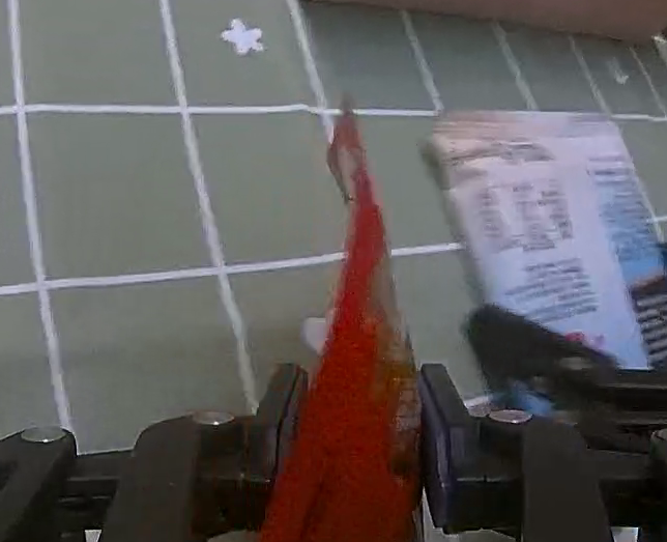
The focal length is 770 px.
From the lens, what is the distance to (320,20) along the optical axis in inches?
10.19

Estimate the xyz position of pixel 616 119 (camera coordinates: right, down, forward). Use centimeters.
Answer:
(12.4, -6.5, 32.0)

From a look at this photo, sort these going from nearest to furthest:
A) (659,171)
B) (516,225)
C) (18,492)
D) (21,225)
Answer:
(18,492) → (21,225) → (516,225) → (659,171)

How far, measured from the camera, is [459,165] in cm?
25.4

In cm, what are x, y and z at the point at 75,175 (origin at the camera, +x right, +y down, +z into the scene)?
(-6.8, -2.4, 19.6)

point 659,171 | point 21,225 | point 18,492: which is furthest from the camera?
point 659,171

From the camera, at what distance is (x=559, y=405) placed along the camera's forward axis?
192 millimetres

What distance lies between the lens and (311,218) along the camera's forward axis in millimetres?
226

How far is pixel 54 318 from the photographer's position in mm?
180

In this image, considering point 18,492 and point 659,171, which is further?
point 659,171

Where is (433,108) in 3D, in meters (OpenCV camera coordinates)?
(0.035, -0.057, 0.269)

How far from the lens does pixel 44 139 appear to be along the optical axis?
195mm

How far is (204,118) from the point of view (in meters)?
0.222

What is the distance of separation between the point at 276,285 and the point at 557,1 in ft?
0.597

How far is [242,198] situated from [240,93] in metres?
0.036

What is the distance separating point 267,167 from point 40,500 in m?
0.156

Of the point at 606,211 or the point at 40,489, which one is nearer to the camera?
the point at 40,489

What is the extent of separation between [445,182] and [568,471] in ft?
0.580

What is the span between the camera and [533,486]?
8.6cm

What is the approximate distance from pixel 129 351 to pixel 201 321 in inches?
0.83

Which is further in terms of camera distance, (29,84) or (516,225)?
(516,225)

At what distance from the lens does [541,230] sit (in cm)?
25.0

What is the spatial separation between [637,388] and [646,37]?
0.240 m
